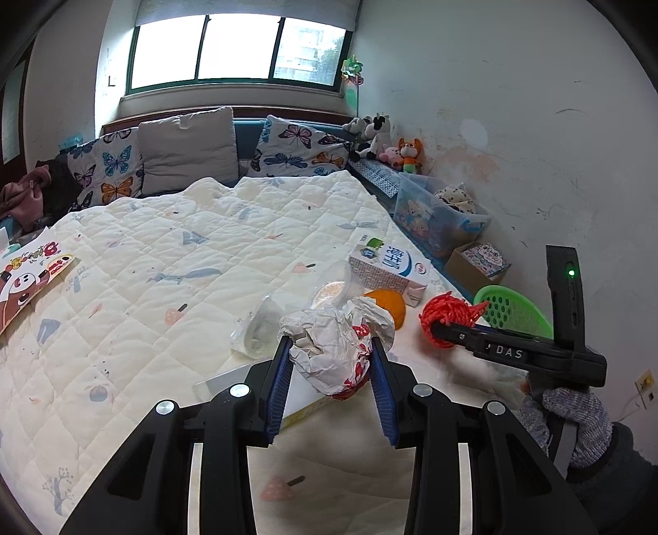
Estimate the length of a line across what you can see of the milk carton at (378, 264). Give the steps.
Physical span ≈ 10.5 cm
Opposite edges: (350, 253), (426, 285)
Span in pixels = √((426 − 350)² + (285 − 253)²) = 82 px
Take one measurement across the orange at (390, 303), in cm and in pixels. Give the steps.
Physical span ≈ 4.8 cm
Opposite edges: (377, 289), (404, 318)
Span in pixels = √((404 − 377)² + (318 − 289)²) = 40 px
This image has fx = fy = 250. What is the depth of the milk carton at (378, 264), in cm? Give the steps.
Depth = focal length × physical span ÷ span in pixels = 250 × 10.5 ÷ 82 = 32.0 cm
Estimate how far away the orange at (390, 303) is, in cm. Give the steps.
Depth = focal length × physical span ÷ span in pixels = 250 × 4.8 ÷ 40 = 30.0 cm
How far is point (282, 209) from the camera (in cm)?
46.7
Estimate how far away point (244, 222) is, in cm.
41.2
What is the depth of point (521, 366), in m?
0.14
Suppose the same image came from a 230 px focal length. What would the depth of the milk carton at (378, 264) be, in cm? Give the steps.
Depth = focal length × physical span ÷ span in pixels = 230 × 10.5 ÷ 82 = 29.5 cm
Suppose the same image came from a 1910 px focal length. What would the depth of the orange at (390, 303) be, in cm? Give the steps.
Depth = focal length × physical span ÷ span in pixels = 1910 × 4.8 ÷ 40 = 229.2 cm
